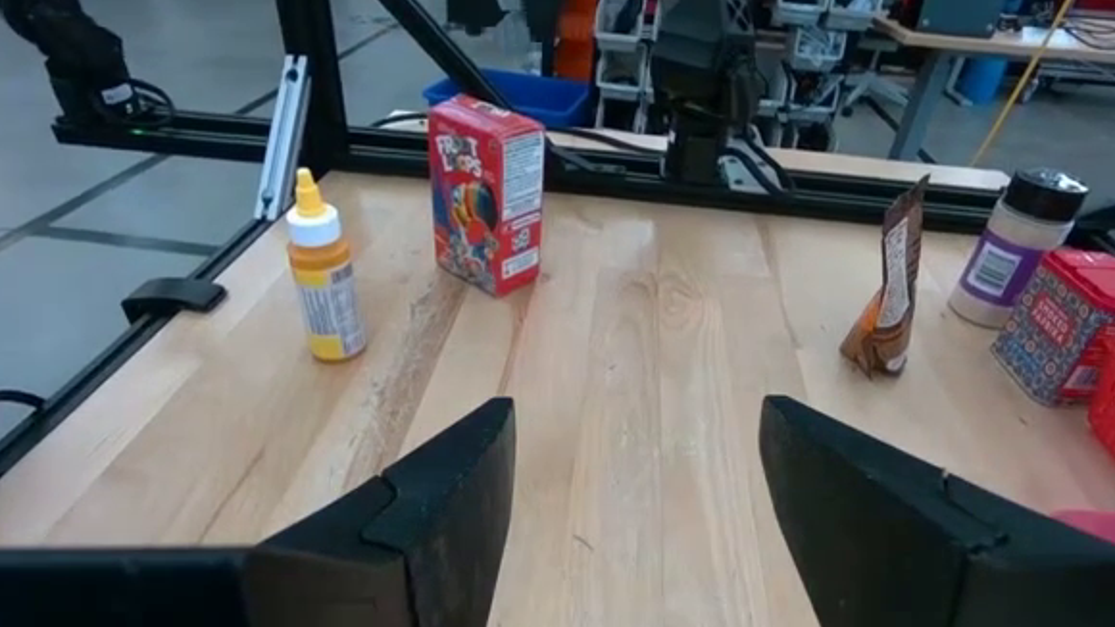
If the brown pouch and the orange-yellow squeeze bottle located at column 318, row 250 swapped places, would the brown pouch end up farther left in the picture?
yes
If a tool sweeps the brown pouch leftward in the camera image, does the brown pouch get closer to the orange-yellow squeeze bottle located at column 318, row 250?
yes
